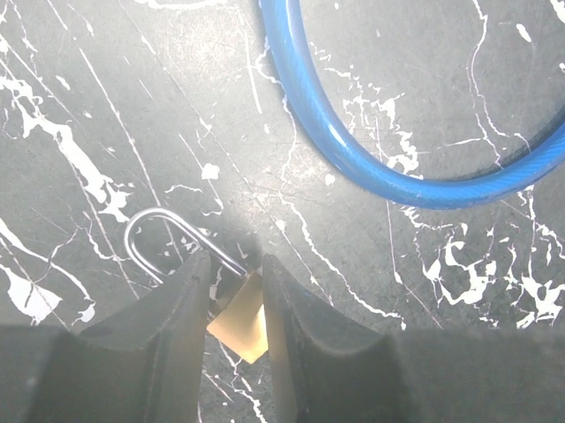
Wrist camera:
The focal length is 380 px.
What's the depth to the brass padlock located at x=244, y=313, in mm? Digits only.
142
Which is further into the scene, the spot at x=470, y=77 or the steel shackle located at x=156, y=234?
spot at x=470, y=77
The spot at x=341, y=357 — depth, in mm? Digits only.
44
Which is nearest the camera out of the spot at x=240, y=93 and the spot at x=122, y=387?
spot at x=122, y=387
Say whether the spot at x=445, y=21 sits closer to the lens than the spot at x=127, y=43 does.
no
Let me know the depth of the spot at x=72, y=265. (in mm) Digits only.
132
